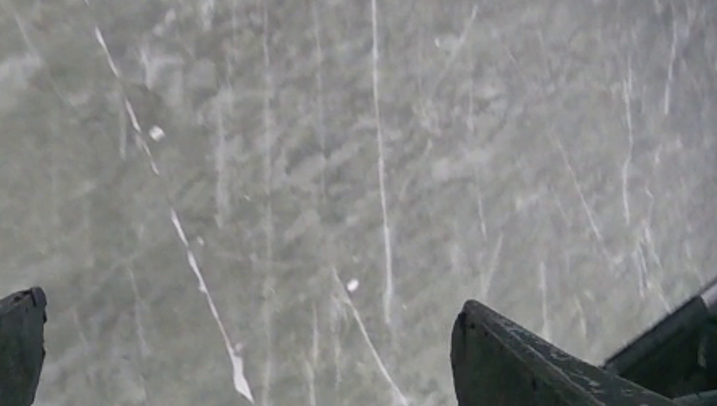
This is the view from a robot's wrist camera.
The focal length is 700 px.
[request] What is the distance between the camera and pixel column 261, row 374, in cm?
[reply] Looks like 37.4 cm.
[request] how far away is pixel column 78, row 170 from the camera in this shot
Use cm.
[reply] Depth: 33.5 cm.
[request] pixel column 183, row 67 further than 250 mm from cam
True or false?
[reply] True
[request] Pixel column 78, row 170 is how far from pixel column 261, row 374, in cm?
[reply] Just about 14.5 cm.
